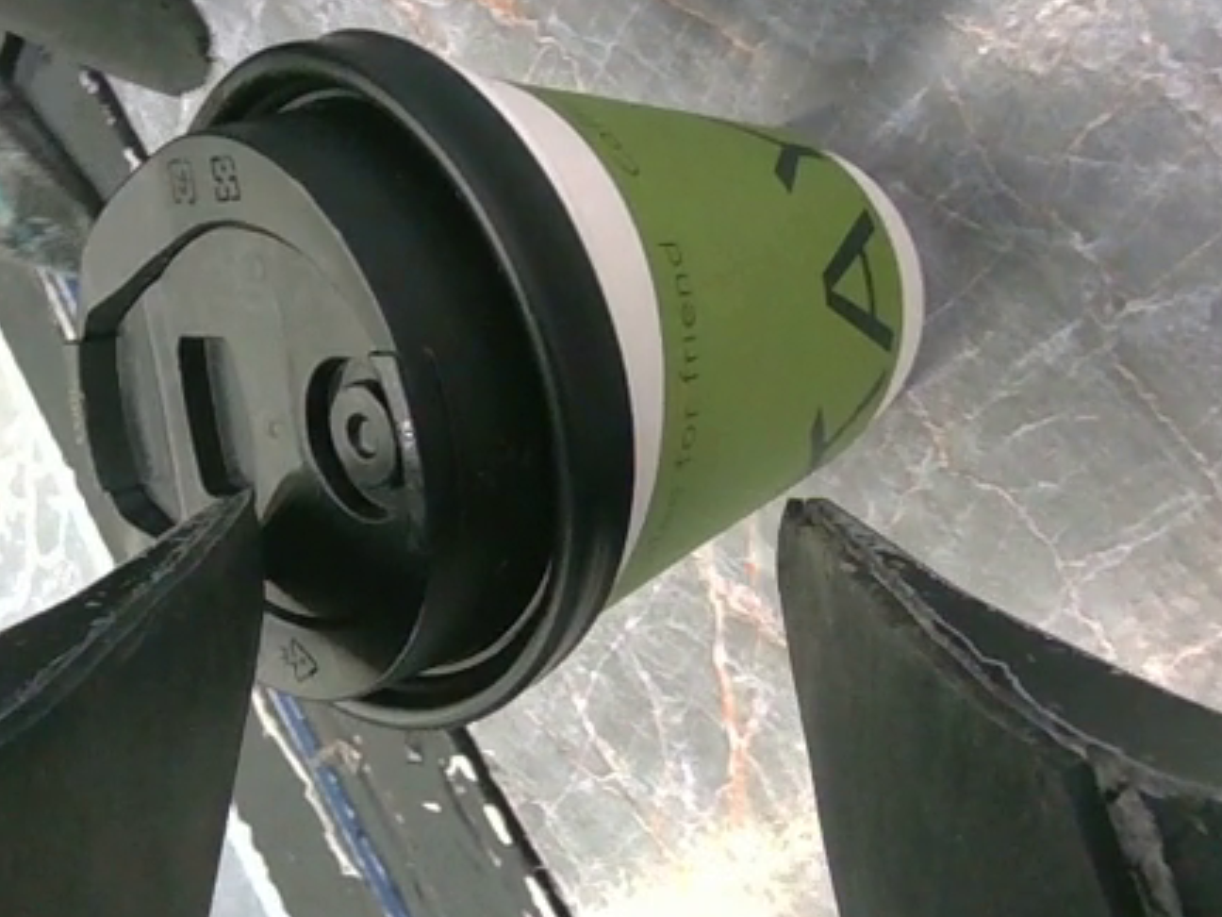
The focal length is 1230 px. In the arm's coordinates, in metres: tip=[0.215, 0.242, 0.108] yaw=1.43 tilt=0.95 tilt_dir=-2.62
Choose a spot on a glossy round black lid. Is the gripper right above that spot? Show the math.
Glossy round black lid: at (312, 375)
Going straight down, the gripper lands at: (521, 523)
Gap right in the image ≈ -0.012 m
Gap up in the image ≈ 0.020 m
Image right, in the arm's axes = (cos(yaw), sin(yaw)) = (cos(1.43), sin(1.43)) = (0.140, 0.990)
Image up, in the arm's axes = (-sin(yaw), cos(yaw)) = (-0.990, 0.140)
Move = gap right * image right + gap up * image up = -0.012 * (0.140, 0.990) + 0.020 * (-0.990, 0.140) = (-0.021, -0.009) m
New position = tip + move = (0.215, 0.242) + (-0.021, -0.009) = (0.194, 0.233) m
Distance to move = sqrt((-0.021)^2 + (-0.009)^2) = 0.023 m
Lined up (within 0.02 m)? 0.023 >= 0.02, so no
